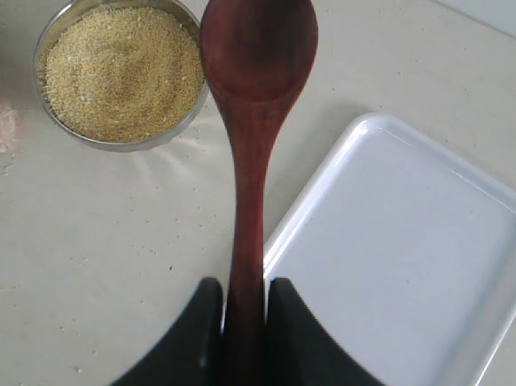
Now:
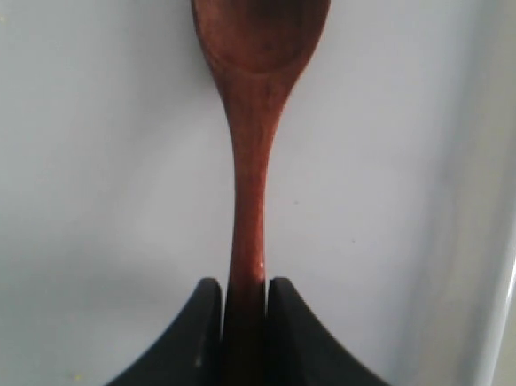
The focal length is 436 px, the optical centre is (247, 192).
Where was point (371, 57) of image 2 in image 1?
[450, 291]
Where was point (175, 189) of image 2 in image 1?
[359, 312]
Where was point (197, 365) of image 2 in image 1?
on the gripper
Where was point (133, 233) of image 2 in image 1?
[337, 322]
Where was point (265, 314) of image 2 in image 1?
on the gripper
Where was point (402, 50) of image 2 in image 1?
[463, 293]
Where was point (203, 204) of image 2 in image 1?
[368, 322]
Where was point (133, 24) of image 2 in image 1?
[363, 244]
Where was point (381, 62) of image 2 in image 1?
[453, 295]
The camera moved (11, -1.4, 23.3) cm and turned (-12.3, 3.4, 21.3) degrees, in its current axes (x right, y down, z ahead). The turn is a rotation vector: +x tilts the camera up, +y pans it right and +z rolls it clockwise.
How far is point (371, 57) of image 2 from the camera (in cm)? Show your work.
In image 1: (450, 291)
Lens distortion: small
Without the rotation = (450, 291) rotated by (12.3, -3.4, -21.3) degrees = (423, 124)
Parallax in y = 124 - 57 = 67 px
Pixels from centre = 124 - 192 = -68 px
Depth = (focal length * move down - pixels from centre * move ahead) / parallax = (436 * (-1.4) - (-68) * 23.3) / 67 = (-610.4 - (-1584.4)) / 67 = 974 / 67 = 14.5 cm
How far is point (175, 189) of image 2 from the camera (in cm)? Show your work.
In image 1: (359, 312)
Lens distortion: small
Without the rotation = (359, 312) rotated by (12.3, -3.4, -21.3) degrees = (347, 175)
Parallax in x = 347 - 175 = 172 px
Pixels from centre = 347 - 247 = 100 px
Depth = (focal length * move right - pixels from centre * move ahead) / parallax = (436 * 11 - 100 * 23.3) / 172 = (4796 - 2330) / 172 = 2466 / 172 = 14.3 cm
